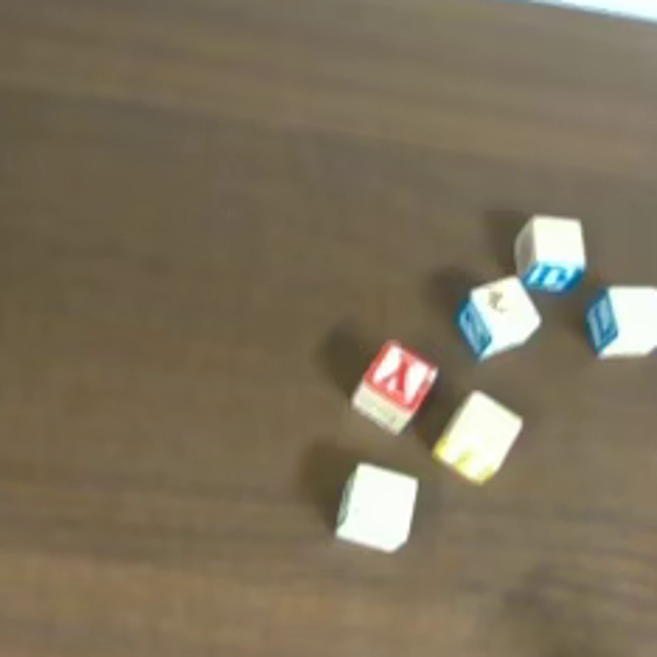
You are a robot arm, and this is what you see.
To decrease the gap between the pale cube seen at x=377, y=492 and the blue-marked cube seen at x=546, y=251 by moving only the pale cube seen at x=377, y=492, do I sweep it left or right in the image? Return JSON.
=> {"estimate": "right"}
If x-coordinates increased from the right edge toward the left edge, would the blue-marked cube seen at x=546, y=251 have a lower x-coordinate than the red-lettered cube seen at x=397, y=380? Return JSON.
=> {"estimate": "yes"}
